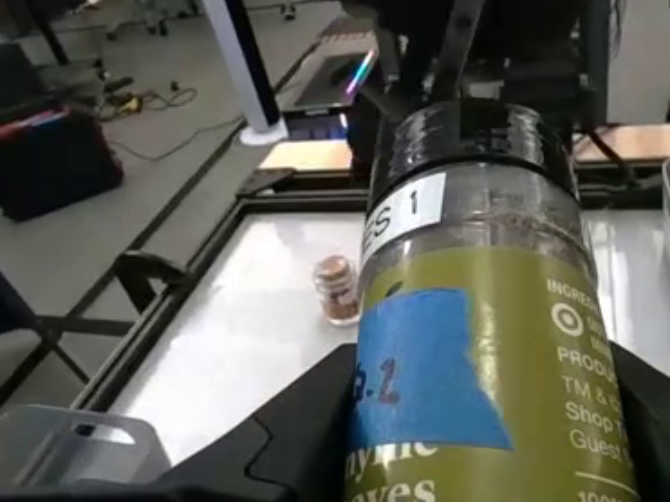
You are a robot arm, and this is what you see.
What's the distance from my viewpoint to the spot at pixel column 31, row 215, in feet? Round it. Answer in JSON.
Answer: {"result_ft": 10}
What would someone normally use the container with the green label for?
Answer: It's normally used for storing a dried herb or spice for cooking.
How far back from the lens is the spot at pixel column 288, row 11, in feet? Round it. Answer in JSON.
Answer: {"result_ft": 15}
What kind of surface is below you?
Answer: It's a smooth white surface with a dark frame around it.
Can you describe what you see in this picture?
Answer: A green-labelled spice jar with a black lid and a piece of blue tape is held up close by a black gripper, with a small cork-topped glass jar on a white surface behind it and a cluttered room beyond.
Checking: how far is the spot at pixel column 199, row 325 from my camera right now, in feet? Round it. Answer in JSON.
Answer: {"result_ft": 2}
